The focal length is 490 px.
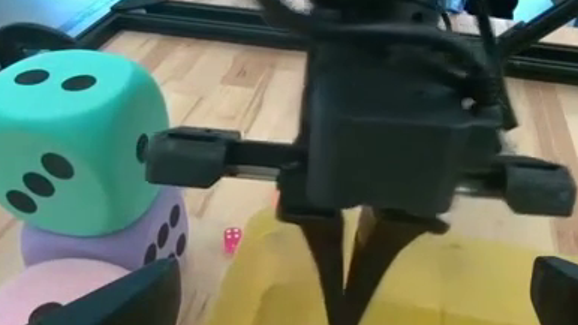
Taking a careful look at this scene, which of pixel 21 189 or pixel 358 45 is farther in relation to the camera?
pixel 21 189

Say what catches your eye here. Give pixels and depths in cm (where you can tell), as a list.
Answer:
- purple die [137,240]: 29.6 cm
- cyan die [69,128]: 24.3 cm
- pink die [54,310]

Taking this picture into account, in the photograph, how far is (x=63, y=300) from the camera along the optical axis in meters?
0.26

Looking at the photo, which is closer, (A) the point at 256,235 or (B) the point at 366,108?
(B) the point at 366,108

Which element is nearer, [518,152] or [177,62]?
[518,152]

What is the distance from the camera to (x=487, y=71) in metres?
0.17

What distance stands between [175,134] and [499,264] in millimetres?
280

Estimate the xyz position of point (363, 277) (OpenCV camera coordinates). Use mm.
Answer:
(35, 54, 223)

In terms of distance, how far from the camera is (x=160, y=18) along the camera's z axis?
694 millimetres

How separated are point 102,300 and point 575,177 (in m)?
0.48

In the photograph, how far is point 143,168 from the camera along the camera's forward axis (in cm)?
28.5

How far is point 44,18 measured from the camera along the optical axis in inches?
114.51

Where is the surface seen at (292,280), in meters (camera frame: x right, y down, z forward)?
(0.003, 0.089, 0.360)

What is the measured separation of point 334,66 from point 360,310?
0.389 feet

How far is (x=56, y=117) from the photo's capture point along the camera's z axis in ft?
0.80

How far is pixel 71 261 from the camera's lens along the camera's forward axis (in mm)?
276

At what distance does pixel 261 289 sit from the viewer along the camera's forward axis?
0.35m

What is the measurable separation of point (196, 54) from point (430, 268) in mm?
422
